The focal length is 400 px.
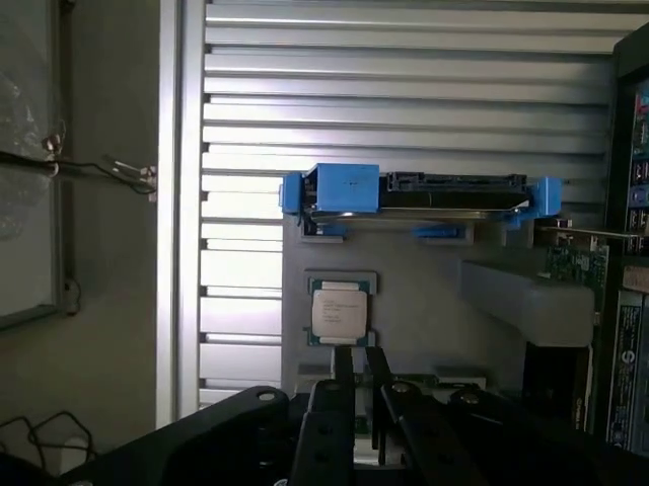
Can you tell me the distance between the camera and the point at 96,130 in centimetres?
110.6

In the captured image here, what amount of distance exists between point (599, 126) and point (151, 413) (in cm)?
127.6

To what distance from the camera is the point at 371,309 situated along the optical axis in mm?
322

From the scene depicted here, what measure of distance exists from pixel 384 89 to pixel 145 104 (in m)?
0.985

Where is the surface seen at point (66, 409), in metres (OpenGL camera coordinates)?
(-0.777, -0.490, -1.191)

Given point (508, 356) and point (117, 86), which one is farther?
point (117, 86)

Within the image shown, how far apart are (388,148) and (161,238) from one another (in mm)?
201

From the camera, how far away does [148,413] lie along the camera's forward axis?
3.864 ft

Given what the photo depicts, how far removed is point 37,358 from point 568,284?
4.679ft

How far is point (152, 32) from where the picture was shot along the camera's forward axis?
3.562 feet

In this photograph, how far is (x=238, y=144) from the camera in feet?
1.077

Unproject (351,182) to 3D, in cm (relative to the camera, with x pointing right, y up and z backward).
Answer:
(1.2, 2.7, -16.7)

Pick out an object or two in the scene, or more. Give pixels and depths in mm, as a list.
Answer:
- cpu (339, 310): 310 mm

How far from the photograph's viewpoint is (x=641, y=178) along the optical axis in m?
0.289

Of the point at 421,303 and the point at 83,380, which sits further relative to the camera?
the point at 83,380

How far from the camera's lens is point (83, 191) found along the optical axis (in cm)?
114.0

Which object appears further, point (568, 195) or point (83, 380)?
point (83, 380)

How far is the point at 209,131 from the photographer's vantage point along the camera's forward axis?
0.327 m
